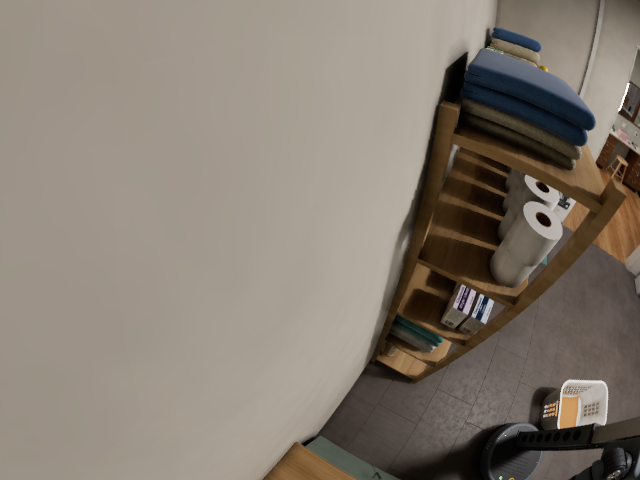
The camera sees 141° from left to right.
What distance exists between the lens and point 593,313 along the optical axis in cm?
139.7

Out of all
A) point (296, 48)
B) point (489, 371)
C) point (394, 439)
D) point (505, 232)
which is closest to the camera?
point (296, 48)

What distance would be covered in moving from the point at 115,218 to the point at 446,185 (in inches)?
34.04

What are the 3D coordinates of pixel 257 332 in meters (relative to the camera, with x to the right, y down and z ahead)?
(-0.043, 0.063, 0.166)

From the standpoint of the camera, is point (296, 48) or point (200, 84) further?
point (296, 48)

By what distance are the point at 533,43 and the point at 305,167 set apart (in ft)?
4.266

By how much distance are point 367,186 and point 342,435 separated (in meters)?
1.649

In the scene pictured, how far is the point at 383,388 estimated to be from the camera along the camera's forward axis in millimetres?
1455

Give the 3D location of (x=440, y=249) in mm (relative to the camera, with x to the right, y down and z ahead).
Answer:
(308, 24, 617)

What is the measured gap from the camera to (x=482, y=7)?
0.475m

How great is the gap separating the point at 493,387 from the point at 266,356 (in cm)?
190.4

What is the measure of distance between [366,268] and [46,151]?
1.113 feet

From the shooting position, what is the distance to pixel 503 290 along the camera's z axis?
1.707ft

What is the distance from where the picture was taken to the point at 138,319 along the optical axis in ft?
0.266

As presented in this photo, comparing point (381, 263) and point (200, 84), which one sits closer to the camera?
point (200, 84)

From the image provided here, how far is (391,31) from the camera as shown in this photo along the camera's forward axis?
0.466 feet

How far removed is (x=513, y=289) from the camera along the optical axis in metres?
0.516

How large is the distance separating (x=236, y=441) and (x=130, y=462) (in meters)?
0.162

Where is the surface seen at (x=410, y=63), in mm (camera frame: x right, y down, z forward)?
(84, -163, 192)

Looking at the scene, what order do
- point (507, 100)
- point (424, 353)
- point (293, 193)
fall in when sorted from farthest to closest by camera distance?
point (424, 353) → point (507, 100) → point (293, 193)

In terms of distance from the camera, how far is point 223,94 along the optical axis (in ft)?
0.248

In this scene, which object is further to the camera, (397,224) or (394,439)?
(394,439)

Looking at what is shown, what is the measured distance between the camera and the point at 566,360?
4.104ft
